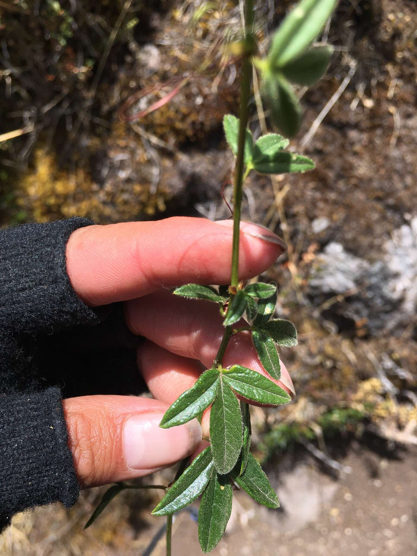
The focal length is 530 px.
**Question:** How wide must the gripper open to fit around the green leaflet seen at (226, 429)? Measure in cm.
**Answer:** 0.7 centimetres

**Question:** How long does the green leaflet seen at (226, 429) measure from end to end? Measure in cm.
**Answer:** 2.2 centimetres

**Question:** In the actual world, the green leaflet seen at (226, 429) is how far from the reddish tendril seen at (224, 197)? Measure in cm.
**Answer:** 5.6 centimetres

